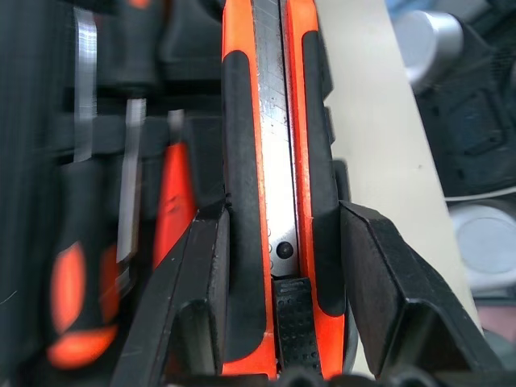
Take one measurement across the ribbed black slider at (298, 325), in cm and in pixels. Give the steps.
Real span ~ 1.1 cm
Edges: (275, 327), (313, 325)
Apparent span = sqrt((313 - 275)**2 + (327 - 325)**2) = 38 px
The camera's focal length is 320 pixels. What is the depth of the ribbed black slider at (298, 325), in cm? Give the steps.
Depth = focal length * real span / apparent span = 320 * 1.1 / 38 = 9.3 cm
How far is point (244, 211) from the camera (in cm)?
9.7
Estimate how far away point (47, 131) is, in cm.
14.4
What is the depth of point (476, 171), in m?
0.341
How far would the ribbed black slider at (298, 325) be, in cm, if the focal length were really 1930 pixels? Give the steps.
Depth = focal length * real span / apparent span = 1930 * 1.1 / 38 = 55.9 cm
